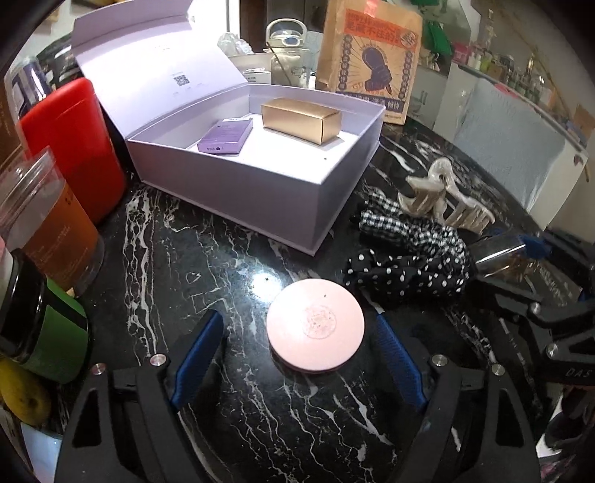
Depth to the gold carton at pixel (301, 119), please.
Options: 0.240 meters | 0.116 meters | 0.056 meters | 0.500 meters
0.240 meters
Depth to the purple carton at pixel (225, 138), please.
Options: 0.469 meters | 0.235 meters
0.235 meters
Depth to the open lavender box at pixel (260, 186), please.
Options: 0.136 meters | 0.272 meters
0.136 meters
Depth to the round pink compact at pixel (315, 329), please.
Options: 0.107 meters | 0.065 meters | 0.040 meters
0.107 meters
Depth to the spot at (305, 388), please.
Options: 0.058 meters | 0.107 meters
0.107 meters
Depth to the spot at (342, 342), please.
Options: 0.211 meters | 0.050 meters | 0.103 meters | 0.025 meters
0.103 meters
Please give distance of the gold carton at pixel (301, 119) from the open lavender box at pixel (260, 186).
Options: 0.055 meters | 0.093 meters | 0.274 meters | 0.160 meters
0.160 meters
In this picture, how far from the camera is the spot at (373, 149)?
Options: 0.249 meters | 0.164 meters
0.249 meters
